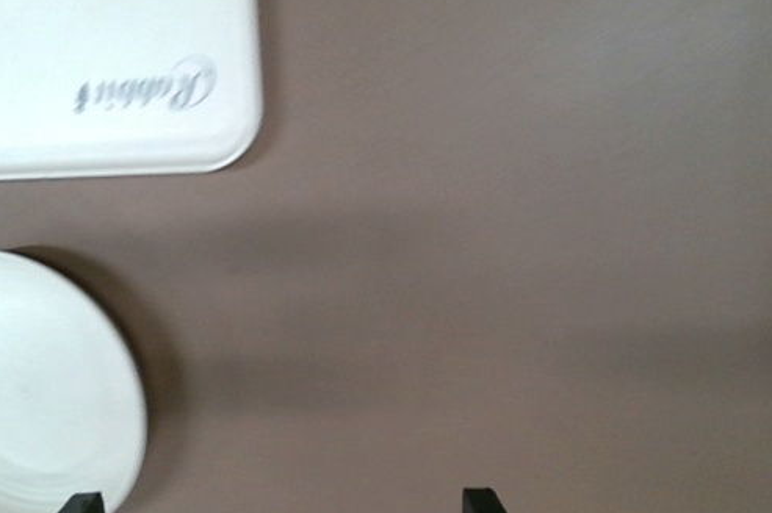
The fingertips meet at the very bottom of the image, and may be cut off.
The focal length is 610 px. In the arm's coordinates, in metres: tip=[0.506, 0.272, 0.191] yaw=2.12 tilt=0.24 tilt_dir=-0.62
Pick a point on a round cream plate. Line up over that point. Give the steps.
Round cream plate: at (8, 390)
Going straight down, the gripper lands at: (375, 317)
Offset right in the image ≈ -0.241 m
Offset up in the image ≈ -0.058 m
Image right, in the arm's axes = (cos(yaw), sin(yaw)) = (cos(2.12), sin(2.12)) = (-0.522, 0.853)
Image up, in the arm's axes = (-sin(yaw), cos(yaw)) = (-0.853, -0.522)
Move = offset right × image right + offset up × image up = -0.241 × (-0.522, 0.853) + (-0.058) × (-0.853, -0.522) = (0.175, -0.175) m
Target = tip + move = (0.506, 0.272) + (0.175, -0.175) = (0.681, 0.097) m
Length of the move = √(0.175² + (-0.175)²) = 0.247 m
Already lined up (within 0.02 m)? 0.247 ≥ 0.02, so no
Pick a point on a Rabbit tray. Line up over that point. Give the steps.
Rabbit tray: at (39, 44)
Going straight down, the gripper lands at: (375, 317)
Offset right in the image ≈ -0.191 m
Offset up in the image ≈ 0.156 m
Image right, in the arm's axes = (cos(yaw), sin(yaw)) = (cos(2.12), sin(2.12)) = (-0.522, 0.853)
Image up, in the arm's axes = (-sin(yaw), cos(yaw)) = (-0.853, -0.522)
Move = offset right × image right + offset up × image up = -0.191 × (-0.522, 0.853) + 0.156 × (-0.853, -0.522) = (-0.033, -0.244) m
Target = tip + move = (0.506, 0.272) + (-0.033, -0.244) = (0.473, 0.028) m
Length of the move = √((-0.033)² + (-0.244)²) = 0.246 m
Already lined up (within 0.02 m)? 0.246 ≥ 0.02, so no
